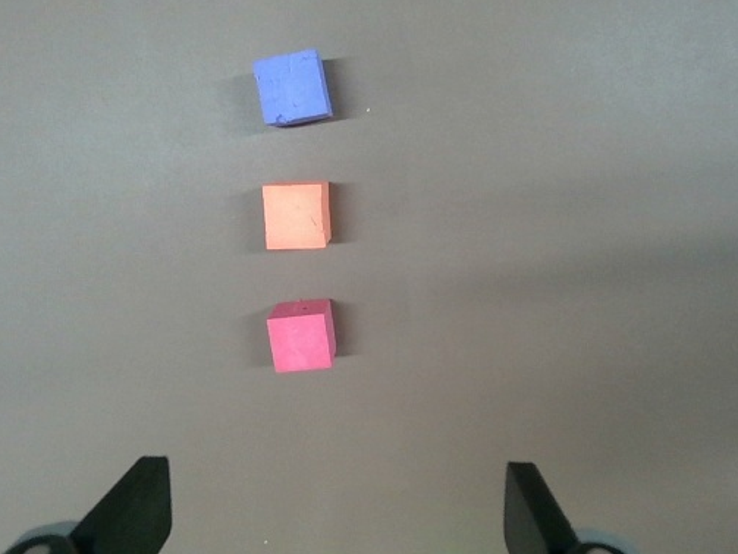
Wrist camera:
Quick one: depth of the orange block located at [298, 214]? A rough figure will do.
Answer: approx. 56 centimetres
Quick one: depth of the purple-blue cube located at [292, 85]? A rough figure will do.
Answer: approx. 53 centimetres
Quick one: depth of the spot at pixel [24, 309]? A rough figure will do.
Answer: approx. 65 centimetres
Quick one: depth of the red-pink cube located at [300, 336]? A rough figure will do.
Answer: approx. 59 centimetres
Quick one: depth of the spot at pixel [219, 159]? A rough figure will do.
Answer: approx. 61 centimetres
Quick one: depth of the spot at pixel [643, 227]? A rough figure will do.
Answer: approx. 61 centimetres
